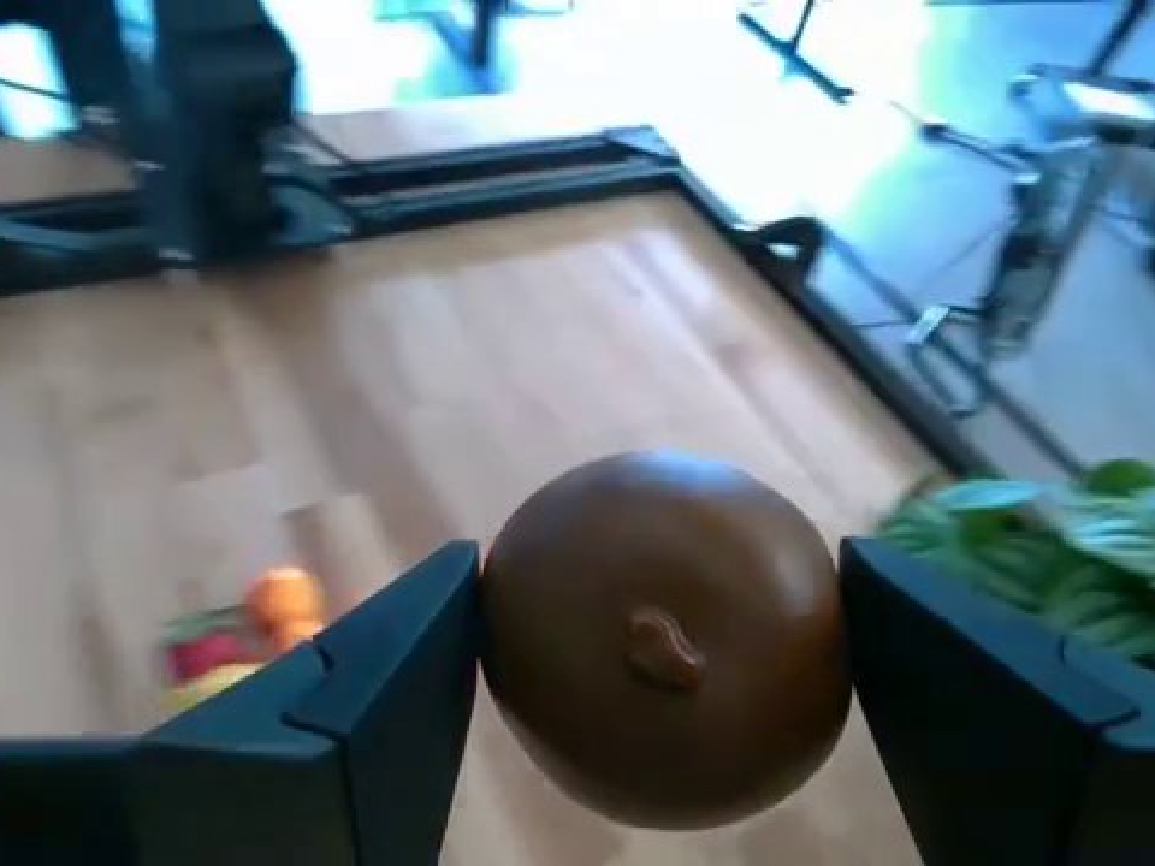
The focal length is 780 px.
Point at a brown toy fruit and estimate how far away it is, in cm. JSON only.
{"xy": [665, 665], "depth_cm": 8.0}
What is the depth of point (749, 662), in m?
0.082
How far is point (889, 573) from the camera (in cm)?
9.1
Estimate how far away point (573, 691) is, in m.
0.083
